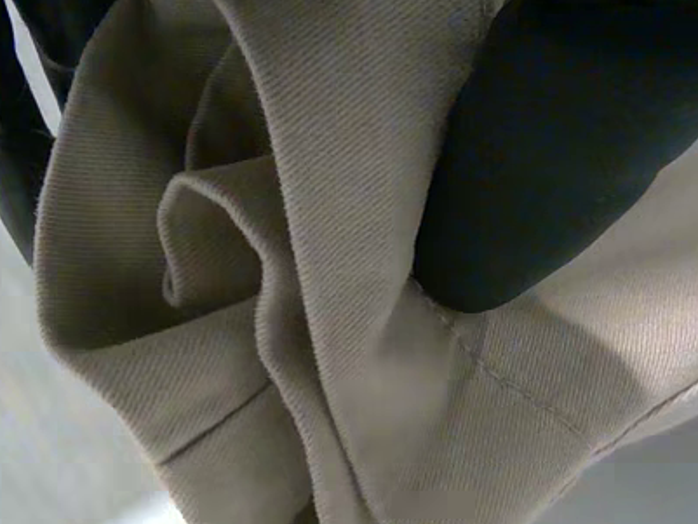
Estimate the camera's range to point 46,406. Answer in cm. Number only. 54.2
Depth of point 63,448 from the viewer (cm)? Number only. 54.7
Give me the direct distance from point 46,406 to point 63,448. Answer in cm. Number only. 3.9
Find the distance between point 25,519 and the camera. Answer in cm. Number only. 53.5
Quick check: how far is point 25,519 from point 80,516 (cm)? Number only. 4.6
